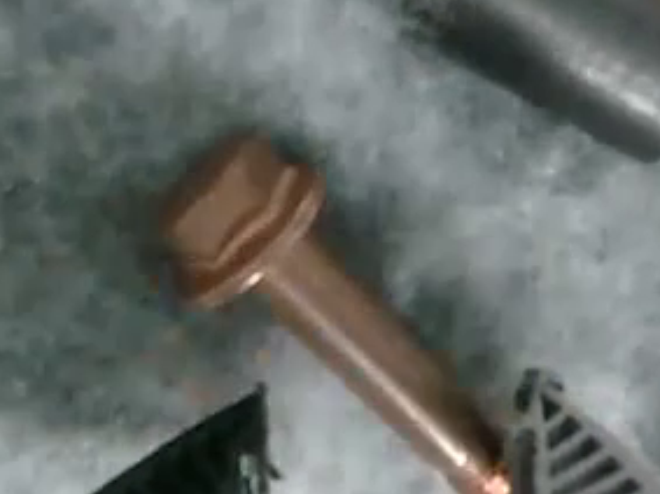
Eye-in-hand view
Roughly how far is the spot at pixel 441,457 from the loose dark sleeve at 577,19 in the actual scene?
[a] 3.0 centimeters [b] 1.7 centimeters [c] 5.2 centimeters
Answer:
c
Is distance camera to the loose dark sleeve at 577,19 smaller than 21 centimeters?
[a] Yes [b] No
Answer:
a
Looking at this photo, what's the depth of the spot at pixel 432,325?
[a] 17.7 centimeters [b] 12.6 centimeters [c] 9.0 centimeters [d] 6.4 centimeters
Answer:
b
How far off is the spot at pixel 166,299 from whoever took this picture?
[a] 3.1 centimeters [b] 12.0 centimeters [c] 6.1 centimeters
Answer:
b
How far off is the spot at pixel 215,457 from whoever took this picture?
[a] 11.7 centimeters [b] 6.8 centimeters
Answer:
a
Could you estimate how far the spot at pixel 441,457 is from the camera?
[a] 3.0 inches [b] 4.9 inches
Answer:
b
